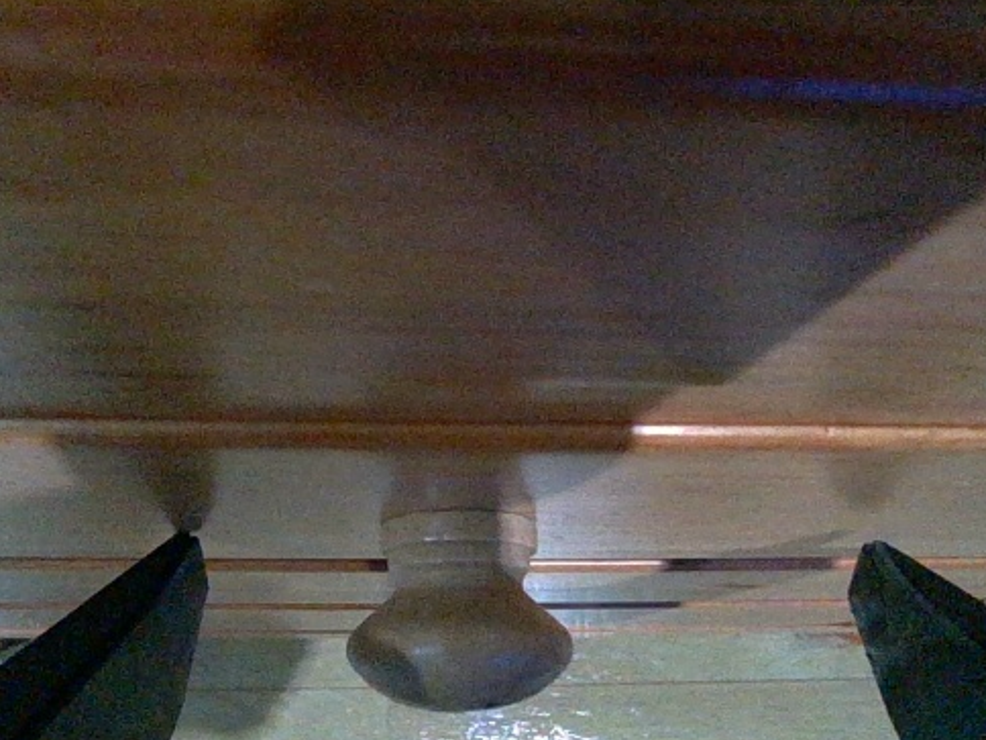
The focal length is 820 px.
How far is the round knob located at (459, 616) laterally from where the fingertips are? Tell me briefly. 0.8 cm to the left, approximately.
